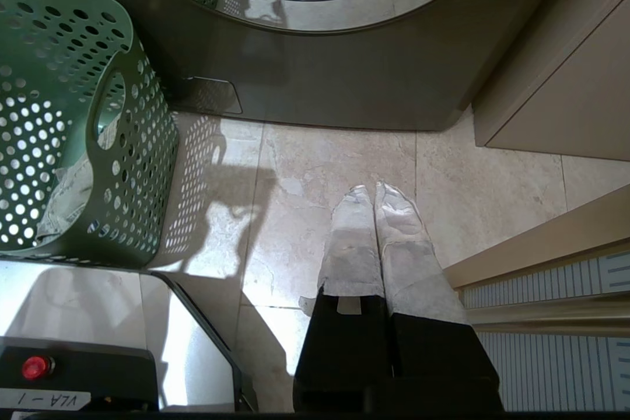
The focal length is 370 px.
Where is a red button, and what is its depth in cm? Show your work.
Location: (39, 365)
Endpoints: (22, 368), (52, 368)
Apparent span = 52 - 22 = 30 px
Physical span ≈ 3.4 cm
Depth = focal length × physical span / apparent span = 370 × 3.4 / 30 = 41.9 cm
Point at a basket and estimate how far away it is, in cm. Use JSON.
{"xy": [60, 76], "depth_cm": 67.2}
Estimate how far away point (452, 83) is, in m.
0.655
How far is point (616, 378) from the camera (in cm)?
29.2
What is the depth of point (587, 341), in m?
0.326
